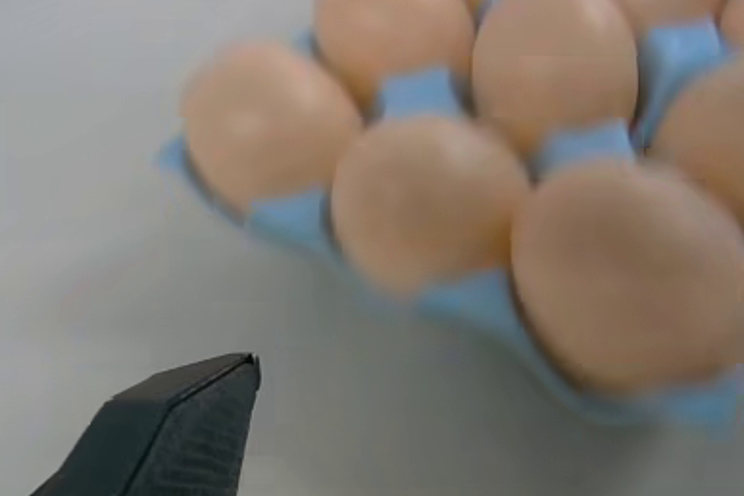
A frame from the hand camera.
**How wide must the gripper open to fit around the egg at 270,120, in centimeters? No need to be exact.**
About 4cm across.

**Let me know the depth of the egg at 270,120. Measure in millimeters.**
The depth is 161mm.

